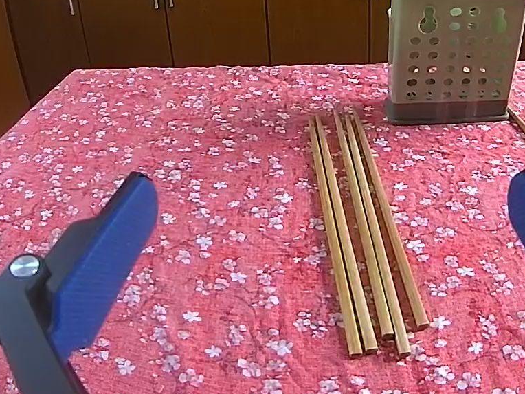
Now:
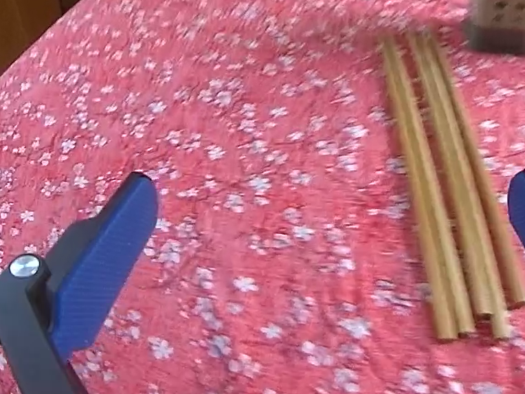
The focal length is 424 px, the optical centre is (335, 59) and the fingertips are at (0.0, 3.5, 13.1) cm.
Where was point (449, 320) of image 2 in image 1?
[358, 341]
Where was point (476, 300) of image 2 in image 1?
[382, 325]
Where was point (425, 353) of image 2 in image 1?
[338, 367]
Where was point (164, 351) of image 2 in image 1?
[128, 368]
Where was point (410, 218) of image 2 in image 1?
[327, 264]
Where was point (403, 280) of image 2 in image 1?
[319, 311]
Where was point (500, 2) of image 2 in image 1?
[411, 80]
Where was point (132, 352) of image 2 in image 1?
[102, 370]
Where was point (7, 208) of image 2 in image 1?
out of view
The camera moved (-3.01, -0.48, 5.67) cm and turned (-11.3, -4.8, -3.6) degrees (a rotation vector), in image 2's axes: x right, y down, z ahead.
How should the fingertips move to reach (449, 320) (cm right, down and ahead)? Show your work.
In image 1: (358, 341)
Lens distortion: too large to triangulate
Depth ≈ 15.7 cm
Right of the camera ≈ 5.1 cm
Down from the camera ≈ 11.6 cm
From the fingertips = (right, down, depth) − fingertips = (5.1, 11.6, 15.7) − (0.0, 3.5, 13.1) = (5.1, 8.1, 2.6) cm
Between the fingers? no
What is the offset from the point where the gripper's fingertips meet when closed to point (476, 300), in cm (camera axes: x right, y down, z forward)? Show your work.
In image 1: (382, 325)
Lens distortion: too large to triangulate
Depth ≈ 16.4 cm
Right of the camera ≈ 6.5 cm
Down from the camera ≈ 11.1 cm
From the fingertips = (right, down, depth) − fingertips = (6.5, 11.1, 16.4) − (0.0, 3.5, 13.1) = (6.5, 7.6, 3.3) cm
Between the fingers? no
